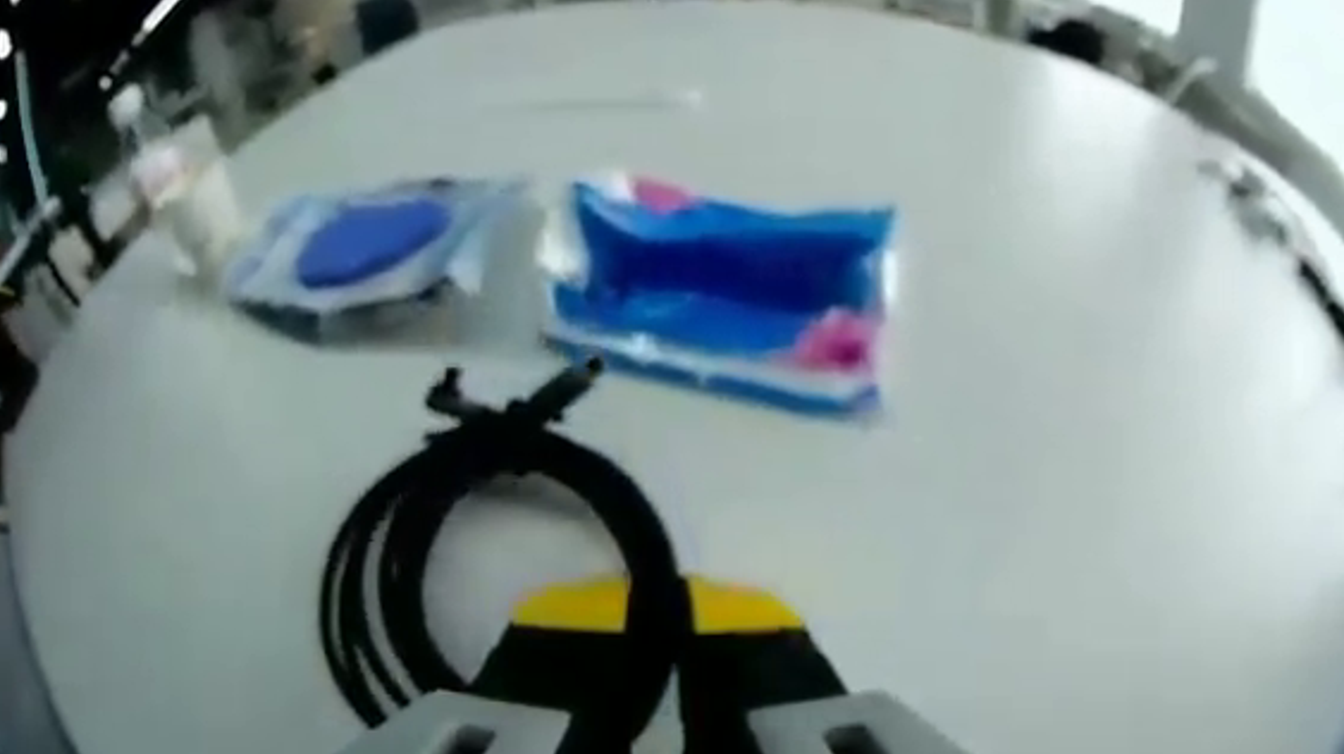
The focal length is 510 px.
Tip to tip, the blue tissue pack located at x=731, y=299 measures about 130 millimeters.
Measured from the camera, the blue tissue pack located at x=731, y=299 is 193 millimeters away.
